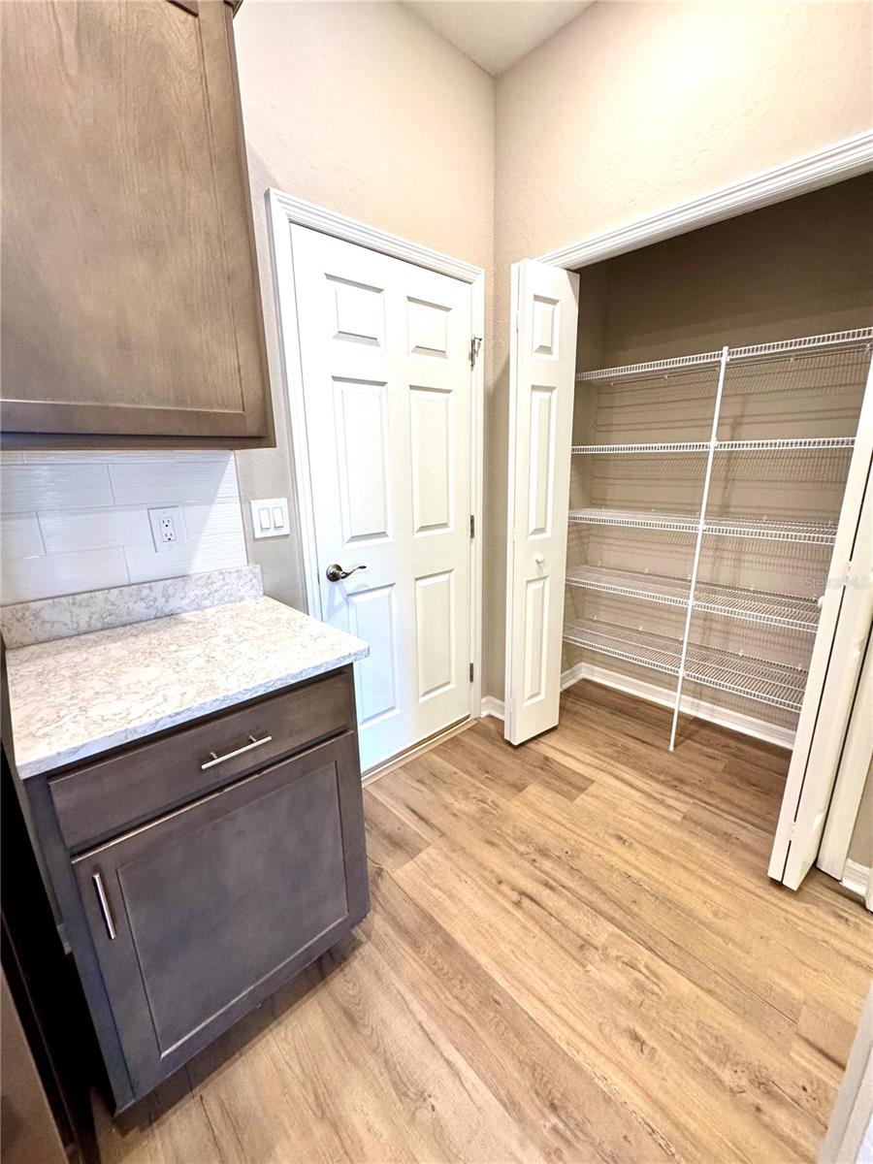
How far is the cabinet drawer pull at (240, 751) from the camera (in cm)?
94.1
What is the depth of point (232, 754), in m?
0.935
